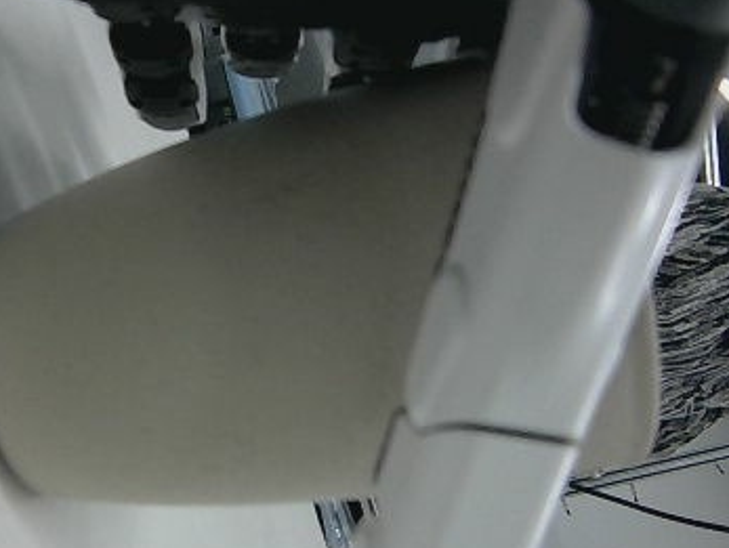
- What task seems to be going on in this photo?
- Unclear from this view
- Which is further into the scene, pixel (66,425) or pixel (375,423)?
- Pixel (66,425)
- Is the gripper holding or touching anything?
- It isn't clear from this view whether the gripper is holding or touching anything.
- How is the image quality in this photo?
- The image is soft and somewhat blurry, with dull, muted colours.
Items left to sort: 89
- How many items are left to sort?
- There are 89 items left to sort.
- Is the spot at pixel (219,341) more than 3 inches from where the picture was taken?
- Yep
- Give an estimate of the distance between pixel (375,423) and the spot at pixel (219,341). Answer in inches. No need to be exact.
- 1 inch
